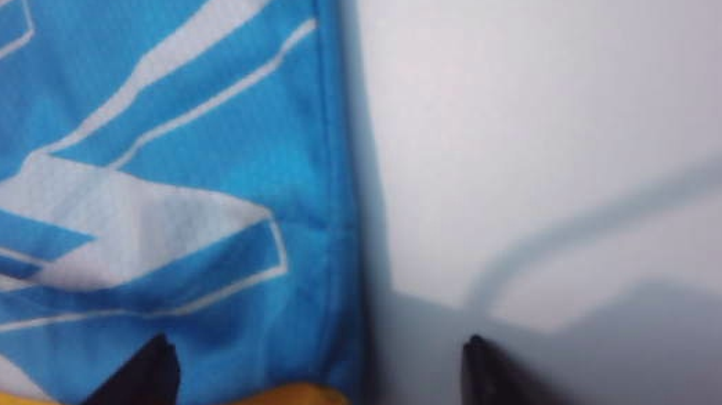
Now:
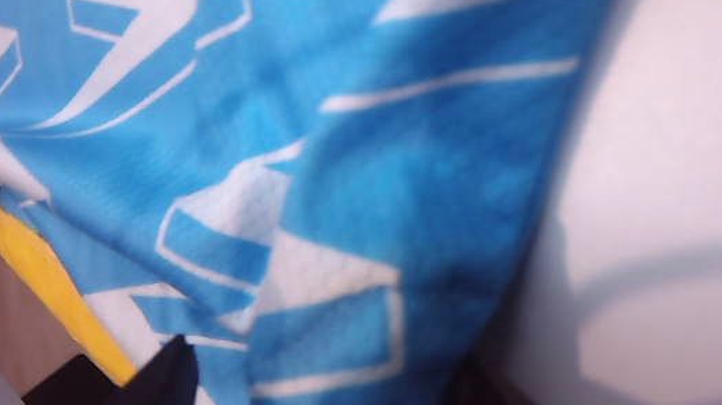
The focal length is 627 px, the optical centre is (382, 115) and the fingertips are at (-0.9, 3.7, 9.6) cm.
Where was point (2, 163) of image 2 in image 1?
out of view
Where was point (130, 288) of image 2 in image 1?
out of view
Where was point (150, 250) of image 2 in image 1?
out of view
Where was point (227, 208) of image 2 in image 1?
[18, 193]
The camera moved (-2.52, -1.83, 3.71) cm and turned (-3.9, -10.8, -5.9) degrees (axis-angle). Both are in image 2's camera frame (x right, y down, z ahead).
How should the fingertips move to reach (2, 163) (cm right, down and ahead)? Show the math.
Same point in image 1: out of view, so can't triangulate
Estimated depth: about 19.4 cm
Right of the camera = (x - centre x) * depth / focal length = (2 - 382) * 19.4 / 627 = -11.8 cm
Down from the camera = (y - centre y) * depth / focal length = (163 - 115) * 19.4 / 627 = 1.5 cm
Offset = (right, down, depth) - fingertips = (-11.8, 1.5, 19.4) - (-0.9, 3.7, 9.6) = (-10.9, -2.2, 9.8) cm
If I closed now, would that point be between the fingertips? no
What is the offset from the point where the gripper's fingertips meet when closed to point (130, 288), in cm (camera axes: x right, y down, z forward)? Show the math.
Same point in image 1: out of view, so can't triangulate
Estimated depth: about 17.2 cm
Right of the camera = (x - centre x) * depth / focal length = (130 - 382) * 17.2 / 627 = -6.9 cm
Down from the camera = (y - centre y) * depth / focal length = (288 - 115) * 17.2 / 627 = 4.7 cm
Offset = (right, down, depth) - fingertips = (-6.9, 4.7, 17.2) - (-0.9, 3.7, 9.6) = (-6.0, 1.0, 7.6) cm
If I closed now, would that point be between the fingertips? no
